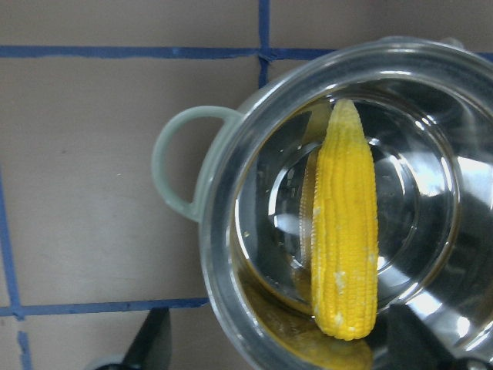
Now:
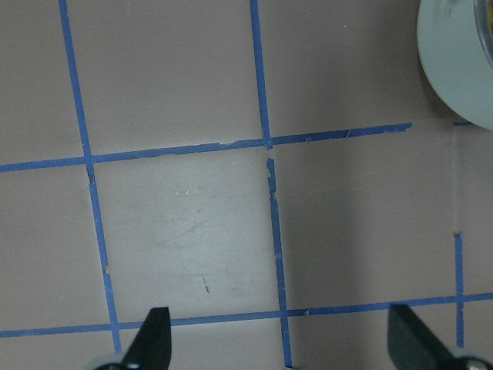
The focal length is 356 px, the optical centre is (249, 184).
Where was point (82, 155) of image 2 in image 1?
out of view
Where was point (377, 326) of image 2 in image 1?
out of view
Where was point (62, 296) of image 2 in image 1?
out of view
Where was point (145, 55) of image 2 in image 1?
out of view
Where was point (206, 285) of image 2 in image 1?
out of view
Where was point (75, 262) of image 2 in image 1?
out of view
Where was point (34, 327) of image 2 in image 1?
out of view
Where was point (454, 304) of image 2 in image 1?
out of view
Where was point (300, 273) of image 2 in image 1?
out of view
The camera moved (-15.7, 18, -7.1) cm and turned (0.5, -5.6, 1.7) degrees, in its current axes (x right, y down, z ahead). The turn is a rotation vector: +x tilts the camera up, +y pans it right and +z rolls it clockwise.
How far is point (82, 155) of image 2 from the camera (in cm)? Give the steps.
Same point in image 1: out of view, so can't triangulate
Depth by eye ≈ 47.8 cm
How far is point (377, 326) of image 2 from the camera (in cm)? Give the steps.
Same point in image 1: out of view, so can't triangulate
Depth by eye ≈ 49.8 cm
